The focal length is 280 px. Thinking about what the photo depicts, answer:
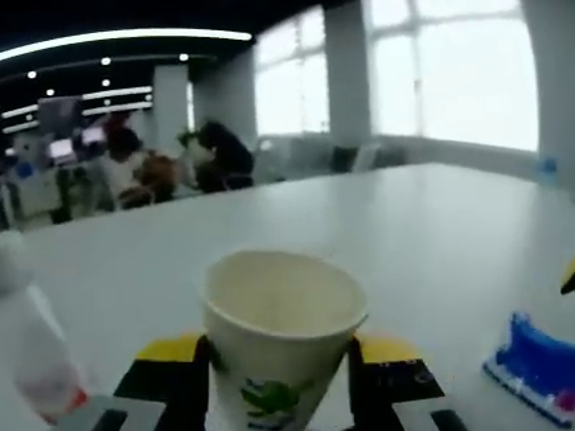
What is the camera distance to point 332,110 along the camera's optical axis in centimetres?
303.8

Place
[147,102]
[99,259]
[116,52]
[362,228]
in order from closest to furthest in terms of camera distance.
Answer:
[99,259]
[362,228]
[116,52]
[147,102]

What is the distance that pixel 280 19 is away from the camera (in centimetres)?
330.2

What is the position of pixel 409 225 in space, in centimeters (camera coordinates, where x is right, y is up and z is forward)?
(27.6, -2.2, 59.6)

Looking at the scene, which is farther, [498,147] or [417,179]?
[498,147]

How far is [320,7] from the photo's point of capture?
2724mm

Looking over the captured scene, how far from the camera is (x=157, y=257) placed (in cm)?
46.9

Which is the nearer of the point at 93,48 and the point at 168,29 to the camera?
the point at 168,29

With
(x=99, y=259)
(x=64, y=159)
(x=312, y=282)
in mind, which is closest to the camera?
(x=312, y=282)

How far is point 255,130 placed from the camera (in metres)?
4.355

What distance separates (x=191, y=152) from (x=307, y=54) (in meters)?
1.892

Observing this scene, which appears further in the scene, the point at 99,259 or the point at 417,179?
the point at 417,179

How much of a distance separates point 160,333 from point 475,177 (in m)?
1.551

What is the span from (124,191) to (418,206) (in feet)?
6.480

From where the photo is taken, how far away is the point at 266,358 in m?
0.082

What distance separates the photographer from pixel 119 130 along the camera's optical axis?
1769 millimetres

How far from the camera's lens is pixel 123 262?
442 millimetres

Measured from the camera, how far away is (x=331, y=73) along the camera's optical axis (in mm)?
2915

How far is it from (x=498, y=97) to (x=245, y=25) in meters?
3.771

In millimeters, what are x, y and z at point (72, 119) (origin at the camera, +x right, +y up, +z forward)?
(-2268, 1029, 2199)

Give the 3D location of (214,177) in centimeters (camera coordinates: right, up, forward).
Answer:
(-68.5, 35.8, 258.0)

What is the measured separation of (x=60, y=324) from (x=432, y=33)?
112.45 inches

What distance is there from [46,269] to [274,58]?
4.026m
